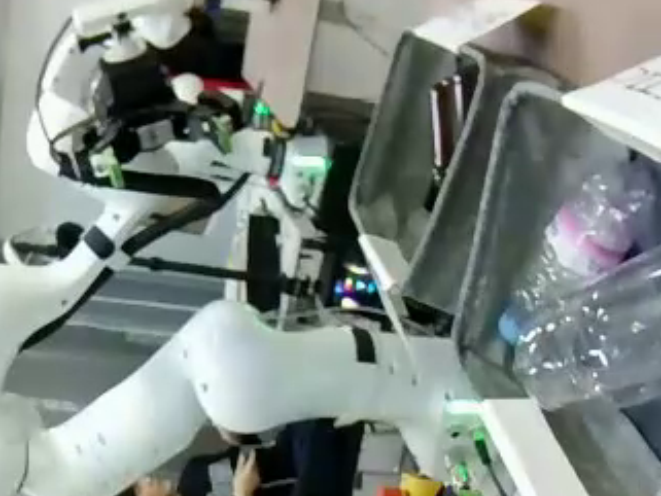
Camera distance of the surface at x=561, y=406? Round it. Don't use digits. Forty-nine centimetres.
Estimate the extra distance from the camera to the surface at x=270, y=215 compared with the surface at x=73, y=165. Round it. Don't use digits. One hundred forty-two centimetres.
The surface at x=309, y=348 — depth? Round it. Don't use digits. Eighty-five centimetres.
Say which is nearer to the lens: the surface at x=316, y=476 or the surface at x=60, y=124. The surface at x=60, y=124.
